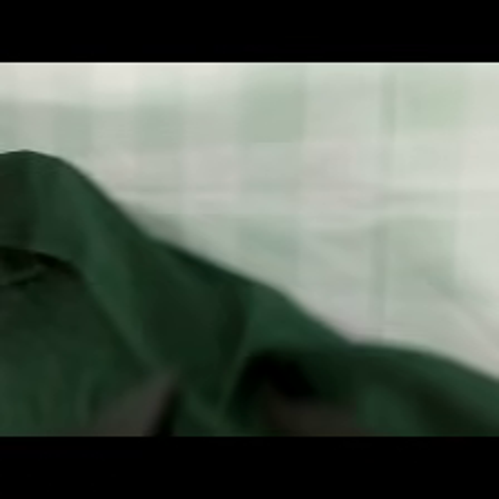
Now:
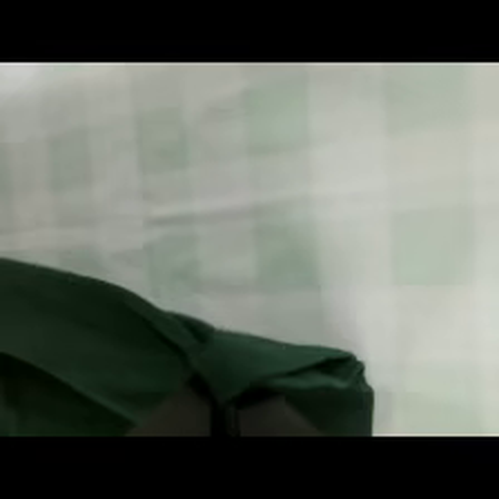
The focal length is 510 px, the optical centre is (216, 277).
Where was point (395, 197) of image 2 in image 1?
out of view
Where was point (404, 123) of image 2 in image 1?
out of view
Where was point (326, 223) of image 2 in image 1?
out of view
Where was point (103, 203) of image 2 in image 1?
[312, 166]
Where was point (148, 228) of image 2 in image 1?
[377, 204]
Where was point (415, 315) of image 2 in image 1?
out of view
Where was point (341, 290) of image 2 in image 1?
out of view
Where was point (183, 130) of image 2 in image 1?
out of view
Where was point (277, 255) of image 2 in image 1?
out of view
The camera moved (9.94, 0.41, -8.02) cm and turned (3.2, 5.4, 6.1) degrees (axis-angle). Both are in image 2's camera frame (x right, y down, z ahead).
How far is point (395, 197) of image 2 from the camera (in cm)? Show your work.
In image 1: out of view, so can't triangulate
Estimated depth ≈ 27.3 cm
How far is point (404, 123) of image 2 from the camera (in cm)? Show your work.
In image 1: out of view, so can't triangulate
Estimated depth ≈ 26.7 cm
